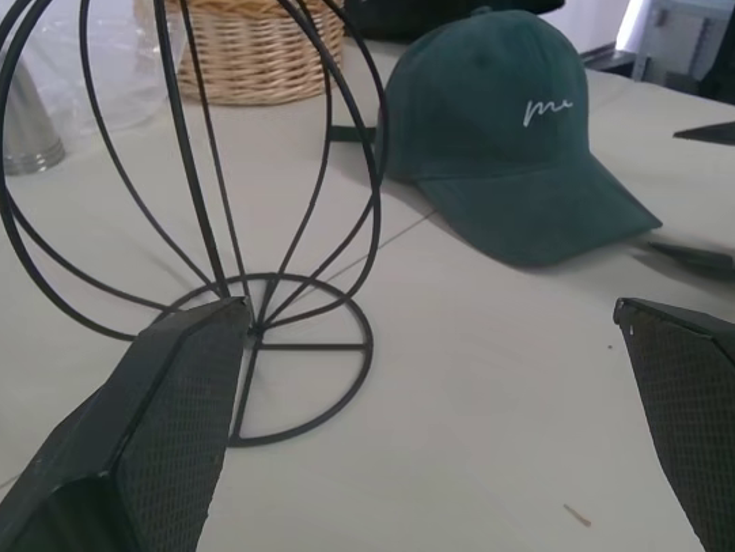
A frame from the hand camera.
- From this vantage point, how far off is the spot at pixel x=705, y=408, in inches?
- 2.9in.
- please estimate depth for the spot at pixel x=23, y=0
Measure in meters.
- 0.173m.
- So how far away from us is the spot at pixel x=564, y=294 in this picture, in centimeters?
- 33.1cm.
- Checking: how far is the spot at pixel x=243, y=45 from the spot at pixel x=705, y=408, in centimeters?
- 53.7cm.
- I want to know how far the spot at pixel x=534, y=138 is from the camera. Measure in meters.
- 0.380m.
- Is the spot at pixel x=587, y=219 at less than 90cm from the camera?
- Yes.
